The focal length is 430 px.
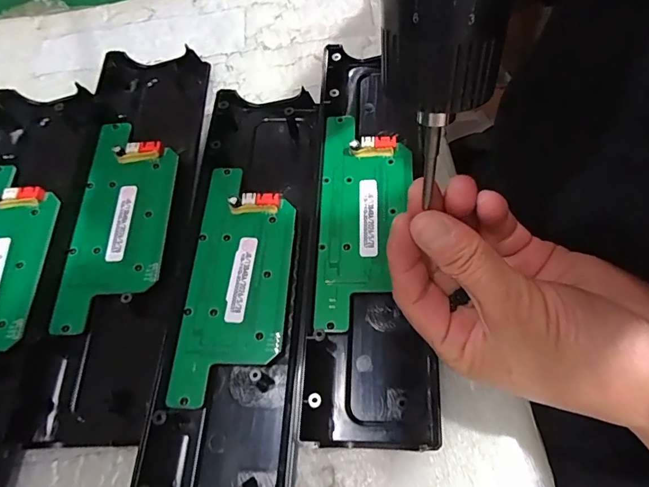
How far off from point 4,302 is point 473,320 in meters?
0.249

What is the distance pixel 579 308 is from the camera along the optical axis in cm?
14.7

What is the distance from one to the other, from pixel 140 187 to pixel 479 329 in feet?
0.703

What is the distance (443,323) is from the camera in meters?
0.181

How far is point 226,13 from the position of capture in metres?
0.347

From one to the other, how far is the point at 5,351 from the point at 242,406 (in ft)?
0.426

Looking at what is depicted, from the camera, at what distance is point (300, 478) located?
208 mm

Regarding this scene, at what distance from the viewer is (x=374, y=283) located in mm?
235

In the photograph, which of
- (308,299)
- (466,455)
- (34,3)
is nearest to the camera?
(466,455)

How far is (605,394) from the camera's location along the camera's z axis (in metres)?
0.144

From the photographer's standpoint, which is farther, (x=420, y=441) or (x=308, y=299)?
(x=308, y=299)

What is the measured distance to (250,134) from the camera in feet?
0.959

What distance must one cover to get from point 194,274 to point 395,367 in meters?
0.121

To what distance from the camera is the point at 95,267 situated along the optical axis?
255mm

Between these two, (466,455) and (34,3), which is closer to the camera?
(466,455)

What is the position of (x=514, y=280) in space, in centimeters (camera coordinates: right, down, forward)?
(7.0, 1.4, 15.4)

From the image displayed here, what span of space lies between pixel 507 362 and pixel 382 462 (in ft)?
0.279

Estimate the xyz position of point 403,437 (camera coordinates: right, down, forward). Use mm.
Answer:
(38, 93, 206)

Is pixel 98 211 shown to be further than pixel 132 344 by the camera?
Yes

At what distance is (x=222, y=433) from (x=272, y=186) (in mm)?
142

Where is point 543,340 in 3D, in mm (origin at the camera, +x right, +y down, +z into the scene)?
(78, 34, 148)

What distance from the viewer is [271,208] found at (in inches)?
10.14

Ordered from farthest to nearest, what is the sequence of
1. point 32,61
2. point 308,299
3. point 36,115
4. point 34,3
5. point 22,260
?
1. point 34,3
2. point 32,61
3. point 36,115
4. point 22,260
5. point 308,299
